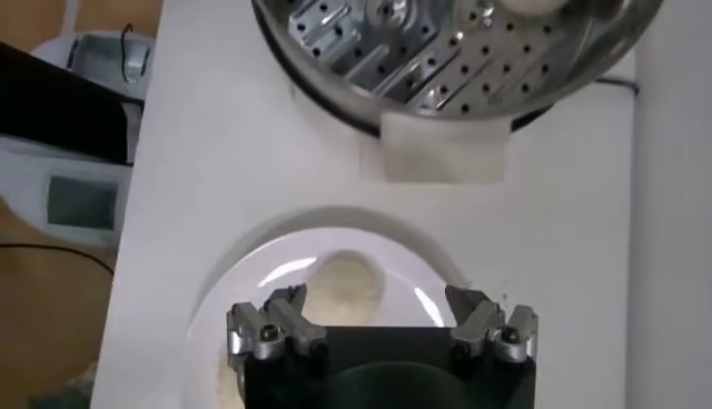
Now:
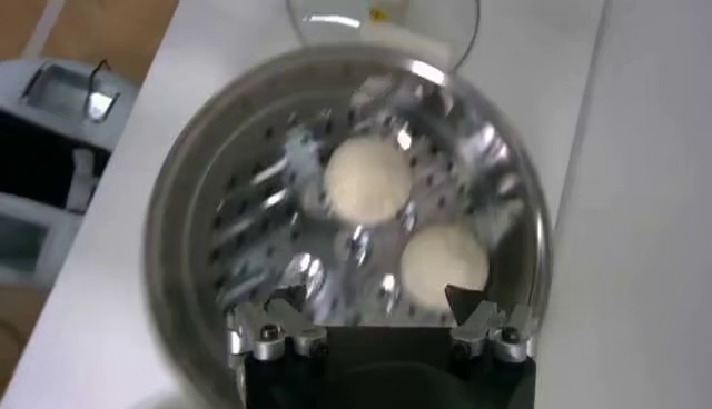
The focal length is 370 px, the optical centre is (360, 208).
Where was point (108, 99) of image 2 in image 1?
[141, 57]
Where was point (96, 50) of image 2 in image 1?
[120, 28]
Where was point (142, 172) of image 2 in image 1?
[194, 24]
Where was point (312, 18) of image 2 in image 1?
out of view
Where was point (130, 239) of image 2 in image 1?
[197, 88]
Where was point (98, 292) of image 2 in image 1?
[178, 142]
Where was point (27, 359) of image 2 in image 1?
[129, 212]
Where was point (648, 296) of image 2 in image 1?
out of view
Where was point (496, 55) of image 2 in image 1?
out of view
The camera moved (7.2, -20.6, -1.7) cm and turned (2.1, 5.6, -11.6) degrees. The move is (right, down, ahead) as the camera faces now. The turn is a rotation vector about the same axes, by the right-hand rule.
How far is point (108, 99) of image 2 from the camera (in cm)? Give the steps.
Same point in image 1: (141, 57)
Lens distortion: small
Corrected for the turn = (141, 57) rotated by (-2.1, -5.6, 11.6) degrees = (130, 18)
Disparity in y = 18 - 99 = -81 px
Pixels from centre = 18 - 208 = -190 px
Depth = (focal length * move down - pixels from centre * move ahead) / disparity = (370 * (-20.6) - (-190) * (-1.7)) / (-81) = (-7622 - 323) / (-81) = -7945 / (-81) = 98.1 cm
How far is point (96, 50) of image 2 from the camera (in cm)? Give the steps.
Same point in image 1: (120, 28)
Lens distortion: small
Corrected for the turn = (120, 28) rotated by (-2.1, -5.6, 11.6) degrees = (114, -17)
Disparity in y = -17 - 50 = -67 px
Pixels from centre = -17 - 208 = -225 px
Depth = (focal length * move down - pixels from centre * move ahead) / disparity = (370 * (-20.6) - (-225) * (-1.7)) / (-67) = (-7622 - 382.5) / (-67) = -8004.5 / (-67) = 119.5 cm
